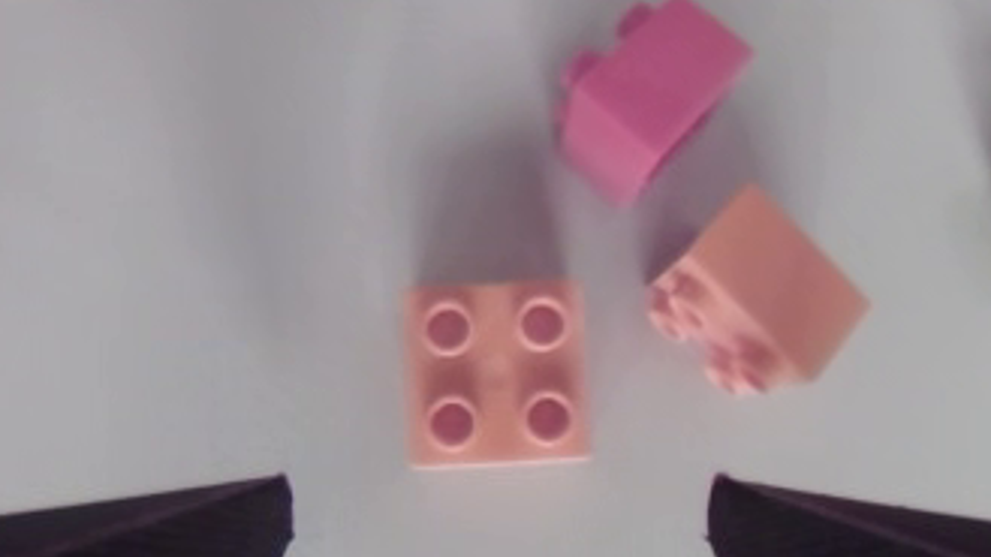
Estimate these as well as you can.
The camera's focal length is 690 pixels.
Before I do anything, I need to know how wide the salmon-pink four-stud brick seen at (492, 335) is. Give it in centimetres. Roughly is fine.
3 centimetres
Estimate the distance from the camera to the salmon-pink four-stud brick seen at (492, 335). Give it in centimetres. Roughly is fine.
12 centimetres
